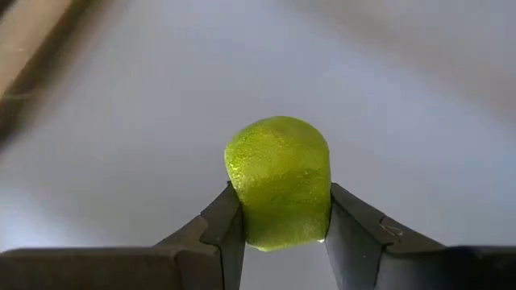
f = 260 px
Question: Estimate the distance between the camera and the lime-green ball. Give it in centimeters. Use a full sentence.
Answer: Seen from the camera, the lime-green ball lies at a depth of 8.7cm.

Question: To pick up the lime-green ball, how wide is it across, in centimeters? Use a full sentence.
Answer: The lime-green ball is approximately 3.3cm in width.

Question: how long is the lime-green ball actually, not in the image
Give it in centimeters. Use a full sentence.
Answer: End to end, the lime-green ball spans about 4.6cm.

